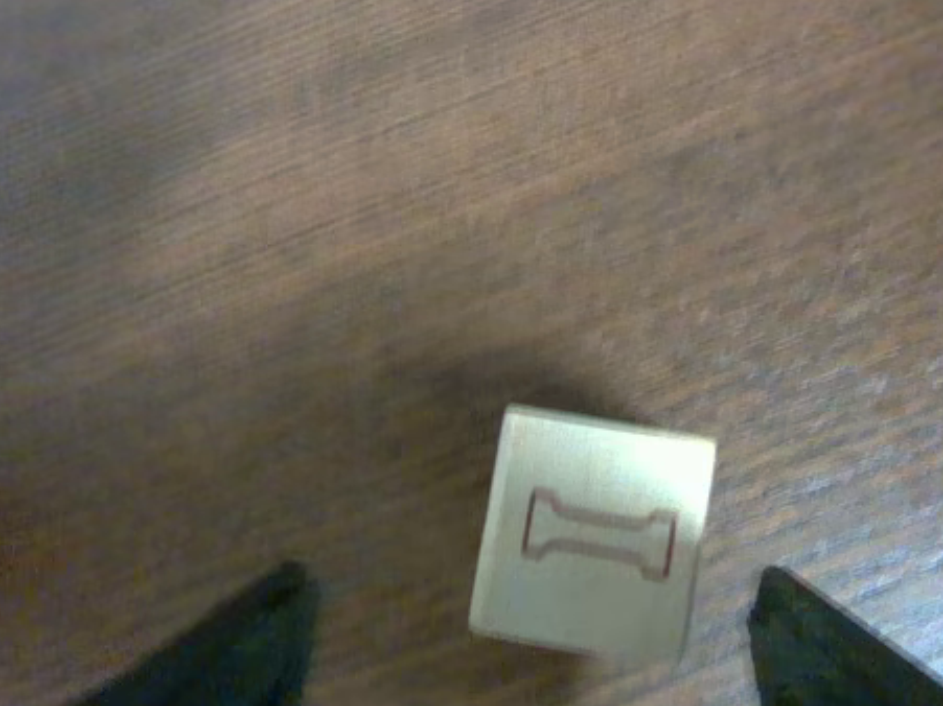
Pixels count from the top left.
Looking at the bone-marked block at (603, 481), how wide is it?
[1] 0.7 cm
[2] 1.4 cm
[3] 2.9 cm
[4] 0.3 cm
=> 3
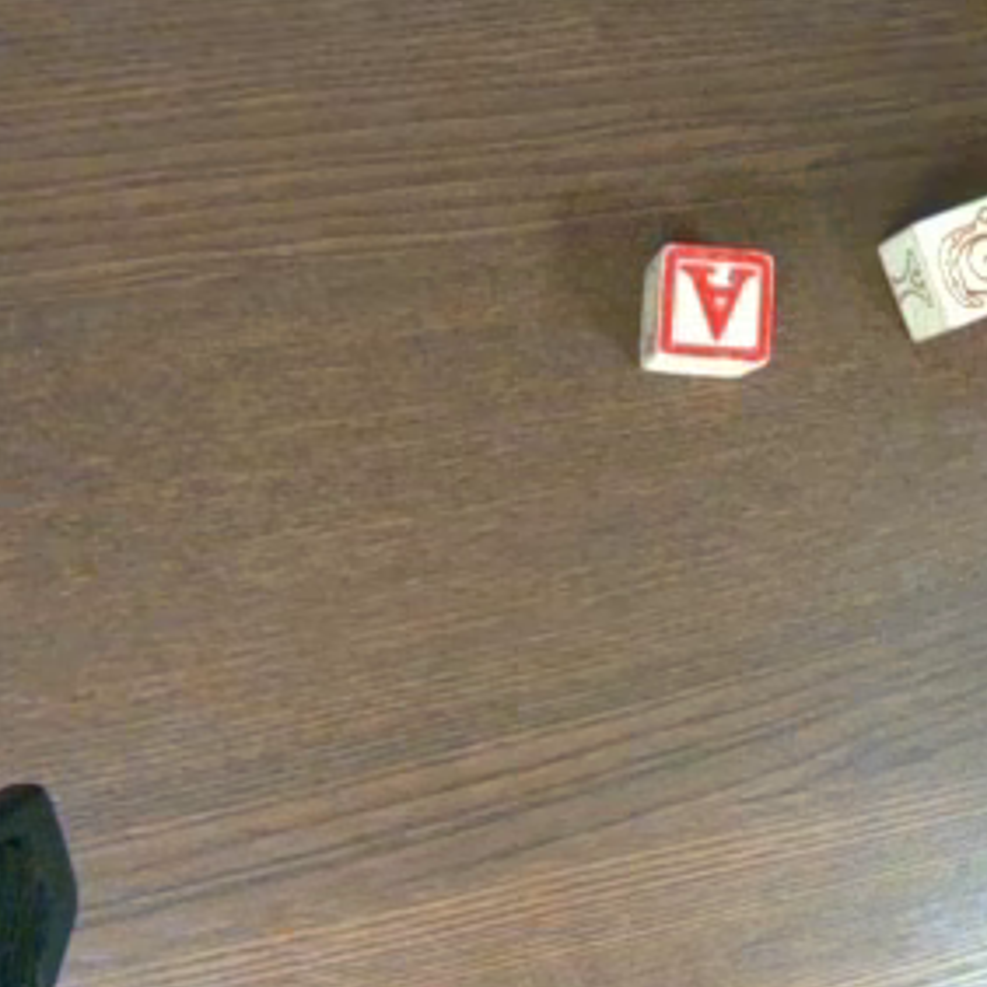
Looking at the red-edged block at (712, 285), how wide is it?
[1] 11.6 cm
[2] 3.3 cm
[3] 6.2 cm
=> 2
